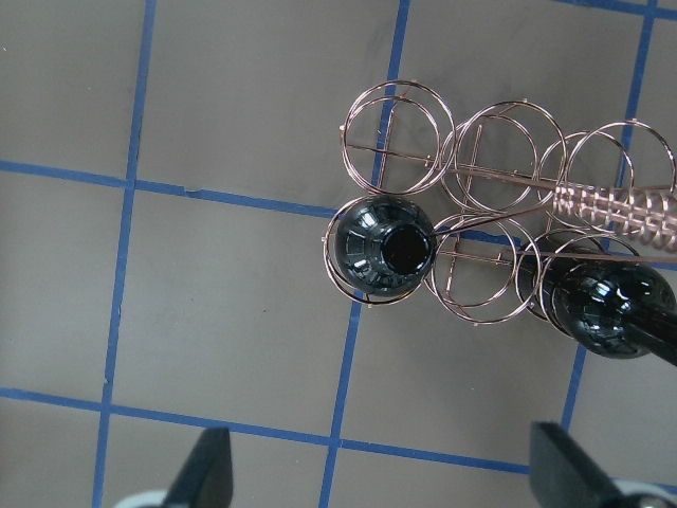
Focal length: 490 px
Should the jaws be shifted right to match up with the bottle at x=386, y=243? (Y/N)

Y

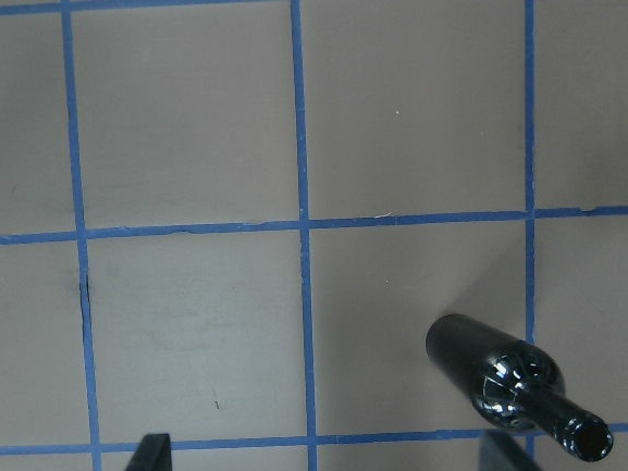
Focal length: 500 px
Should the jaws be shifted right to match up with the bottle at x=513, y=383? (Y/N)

Y

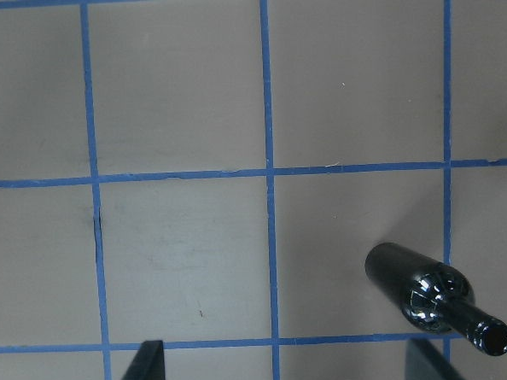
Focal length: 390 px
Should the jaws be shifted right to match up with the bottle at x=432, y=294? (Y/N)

Y

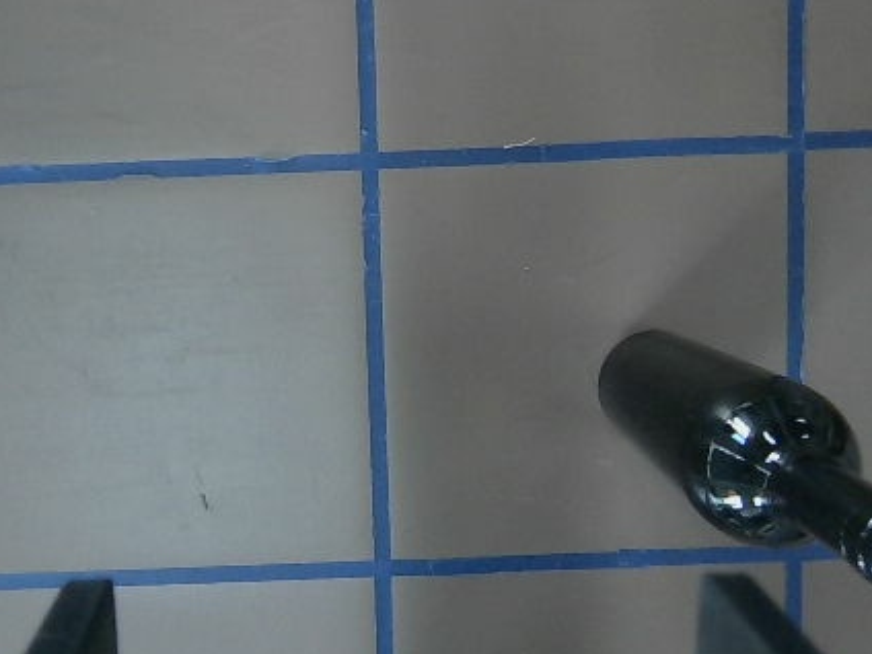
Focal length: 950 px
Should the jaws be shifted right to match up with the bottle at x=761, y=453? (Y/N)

Y

